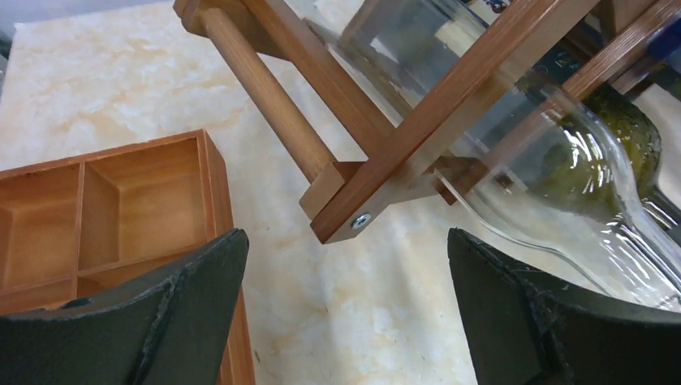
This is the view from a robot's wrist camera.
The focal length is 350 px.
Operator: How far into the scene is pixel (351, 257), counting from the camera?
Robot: About 26.7 cm from the camera.
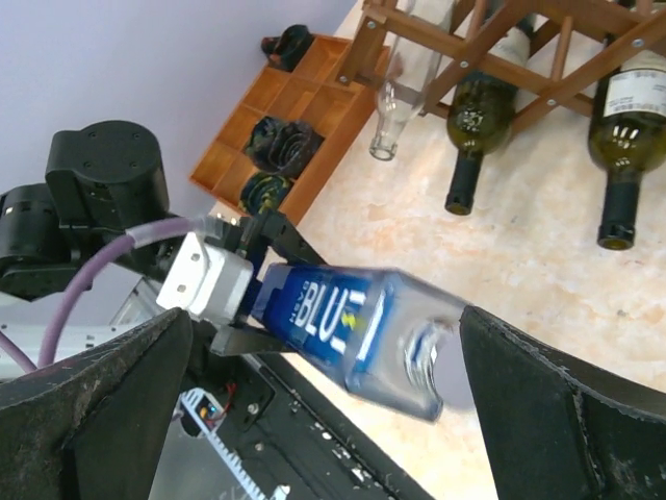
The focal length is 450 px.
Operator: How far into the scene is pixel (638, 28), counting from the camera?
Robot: About 37.1 cm from the camera.
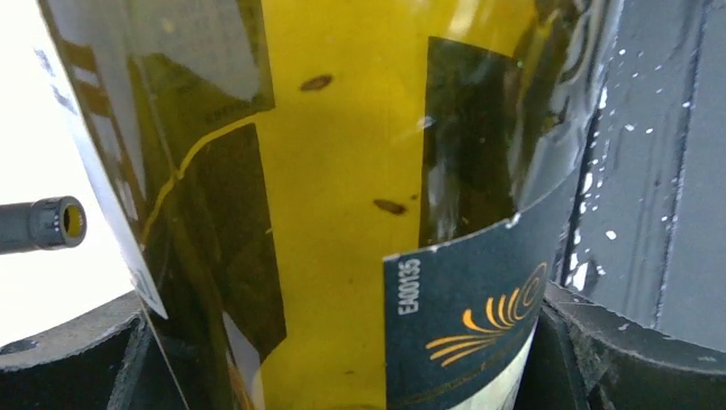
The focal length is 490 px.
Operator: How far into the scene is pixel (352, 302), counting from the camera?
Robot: About 6.9 cm from the camera.
